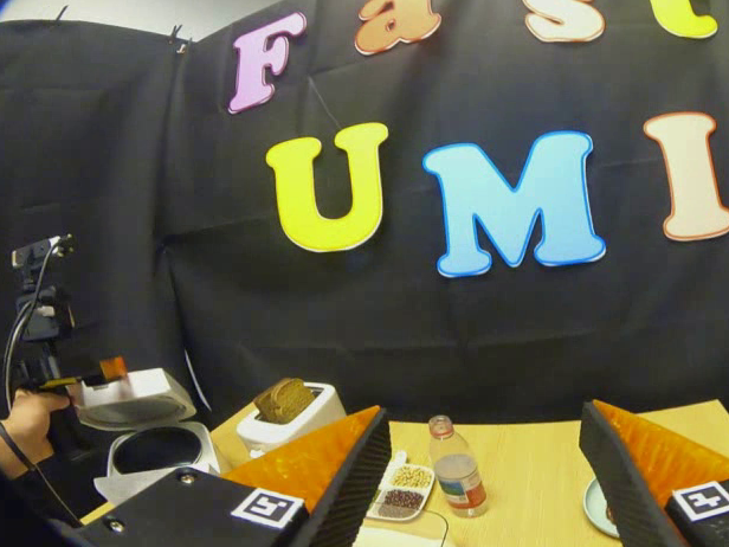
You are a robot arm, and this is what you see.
how much deeper in the frame is the surface at (x=318, y=297) than the surface at (x=401, y=103)
A: 7 centimetres B: 3 centimetres C: 14 centimetres

C

Need depth of the surface at (x=542, y=509) from the camera.
A: 26 centimetres B: 42 centimetres

B

What's the z-distance of the surface at (x=360, y=405) from the camera?
A: 295 centimetres B: 93 centimetres C: 165 centimetres

B

